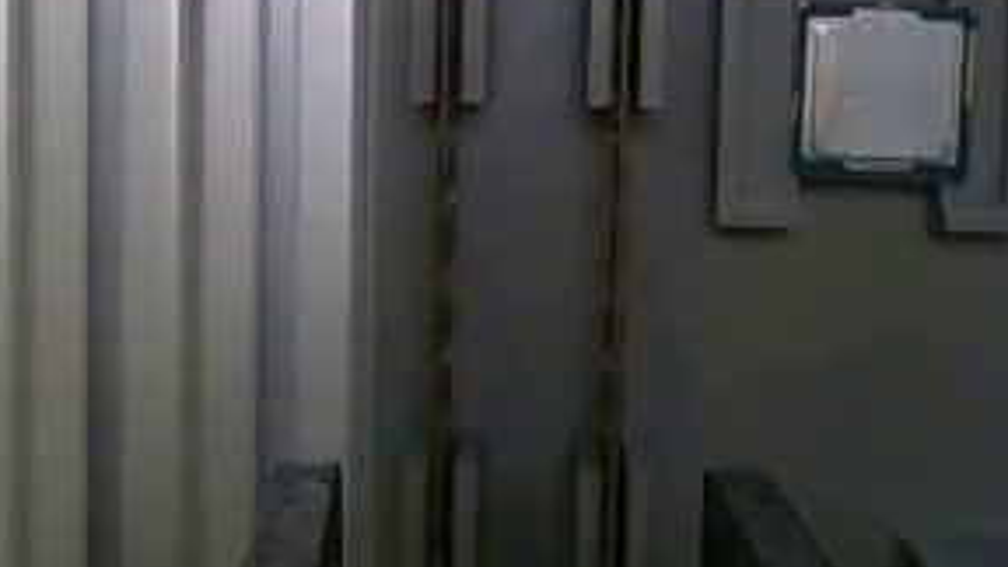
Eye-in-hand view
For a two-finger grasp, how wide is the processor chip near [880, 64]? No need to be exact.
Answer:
4 centimeters
